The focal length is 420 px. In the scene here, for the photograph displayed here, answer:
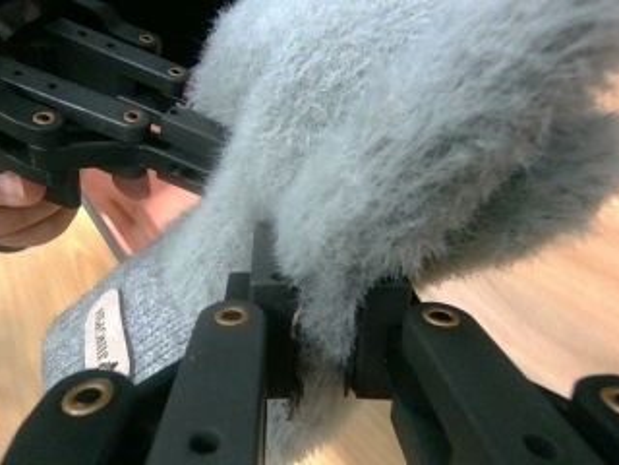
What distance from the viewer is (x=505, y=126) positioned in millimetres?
66

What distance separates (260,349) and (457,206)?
0.04 m

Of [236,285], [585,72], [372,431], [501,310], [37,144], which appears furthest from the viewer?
[501,310]

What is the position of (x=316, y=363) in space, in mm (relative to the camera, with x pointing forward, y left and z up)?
(85, -1, -26)

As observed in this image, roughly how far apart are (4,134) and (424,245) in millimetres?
116

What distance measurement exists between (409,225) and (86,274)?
1.318 feet

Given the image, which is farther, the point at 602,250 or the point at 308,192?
the point at 602,250

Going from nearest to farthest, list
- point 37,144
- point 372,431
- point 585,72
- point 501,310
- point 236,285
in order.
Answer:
point 585,72 → point 236,285 → point 37,144 → point 372,431 → point 501,310

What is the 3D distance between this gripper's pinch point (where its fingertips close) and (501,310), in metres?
0.21

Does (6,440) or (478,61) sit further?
(6,440)

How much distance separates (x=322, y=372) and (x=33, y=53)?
13.5cm

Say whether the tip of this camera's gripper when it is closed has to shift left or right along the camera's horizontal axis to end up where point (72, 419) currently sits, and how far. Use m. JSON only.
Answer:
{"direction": "left", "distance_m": 0.027}

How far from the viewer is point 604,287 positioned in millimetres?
275

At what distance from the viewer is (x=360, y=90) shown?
0.08 m

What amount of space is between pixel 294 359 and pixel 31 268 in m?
0.45

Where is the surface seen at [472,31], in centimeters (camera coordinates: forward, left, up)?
(6.8, -2.5, 3.1)

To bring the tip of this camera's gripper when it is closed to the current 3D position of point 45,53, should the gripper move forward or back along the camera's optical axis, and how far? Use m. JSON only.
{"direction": "forward", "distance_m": 0.019}

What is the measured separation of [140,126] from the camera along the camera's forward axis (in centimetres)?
11.7

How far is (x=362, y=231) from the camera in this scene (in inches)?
2.93

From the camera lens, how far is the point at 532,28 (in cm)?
6.4

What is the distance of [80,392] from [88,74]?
126mm

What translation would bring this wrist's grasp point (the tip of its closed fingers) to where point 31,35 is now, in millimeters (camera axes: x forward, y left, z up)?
(17, 90, 74)

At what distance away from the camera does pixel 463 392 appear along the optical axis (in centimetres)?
5.6

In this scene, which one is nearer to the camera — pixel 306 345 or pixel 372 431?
pixel 306 345

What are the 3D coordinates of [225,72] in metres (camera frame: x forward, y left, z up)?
(0.121, 0.025, 0.047)

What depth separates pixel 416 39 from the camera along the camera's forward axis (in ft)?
0.24

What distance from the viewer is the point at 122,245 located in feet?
0.96
